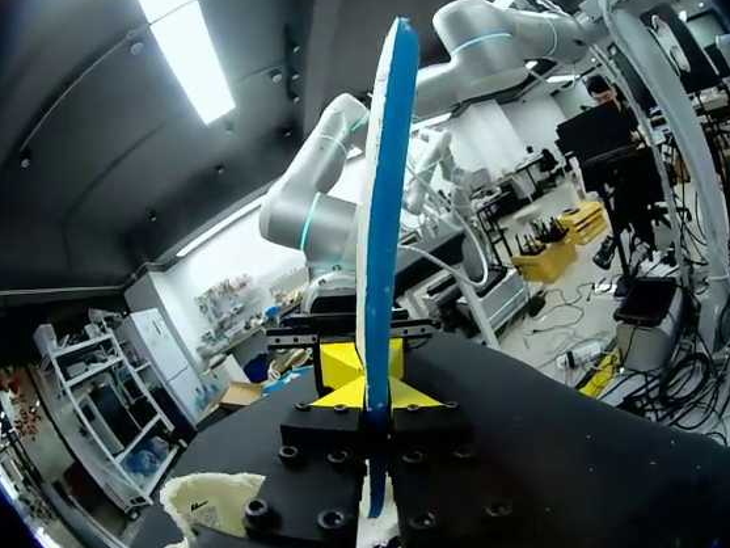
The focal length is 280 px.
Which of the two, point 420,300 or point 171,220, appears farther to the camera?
point 171,220

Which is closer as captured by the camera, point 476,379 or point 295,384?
point 476,379

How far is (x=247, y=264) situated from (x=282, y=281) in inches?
28.31

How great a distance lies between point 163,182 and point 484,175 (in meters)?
5.873

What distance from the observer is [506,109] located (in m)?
5.062

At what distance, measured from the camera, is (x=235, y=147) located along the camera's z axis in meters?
3.673

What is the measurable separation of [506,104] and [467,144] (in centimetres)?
174.6

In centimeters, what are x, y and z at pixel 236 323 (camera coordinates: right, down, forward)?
(-226.0, 84.9, 445.1)

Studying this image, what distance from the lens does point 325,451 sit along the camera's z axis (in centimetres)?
6.9

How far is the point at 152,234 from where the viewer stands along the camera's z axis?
3819 millimetres

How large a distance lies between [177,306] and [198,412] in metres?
1.989

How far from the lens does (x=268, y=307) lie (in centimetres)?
456.2

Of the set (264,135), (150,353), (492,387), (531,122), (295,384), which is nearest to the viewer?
(492,387)

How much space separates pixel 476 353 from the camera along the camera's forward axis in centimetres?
32.0

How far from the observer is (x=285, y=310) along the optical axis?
4254 mm

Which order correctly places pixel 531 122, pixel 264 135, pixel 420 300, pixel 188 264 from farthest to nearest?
pixel 531 122 > pixel 188 264 > pixel 264 135 > pixel 420 300

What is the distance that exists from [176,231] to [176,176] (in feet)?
3.437

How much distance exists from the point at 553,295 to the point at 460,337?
1715 millimetres

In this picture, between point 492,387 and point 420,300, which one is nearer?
point 492,387

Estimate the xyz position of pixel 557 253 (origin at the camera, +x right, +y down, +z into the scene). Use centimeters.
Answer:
(149.8, -16.6, 178.5)

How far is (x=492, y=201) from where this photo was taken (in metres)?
2.105

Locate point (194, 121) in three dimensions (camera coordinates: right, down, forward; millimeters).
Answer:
(-2126, -1883, 2565)

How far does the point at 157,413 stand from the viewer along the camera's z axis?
234.9 centimetres
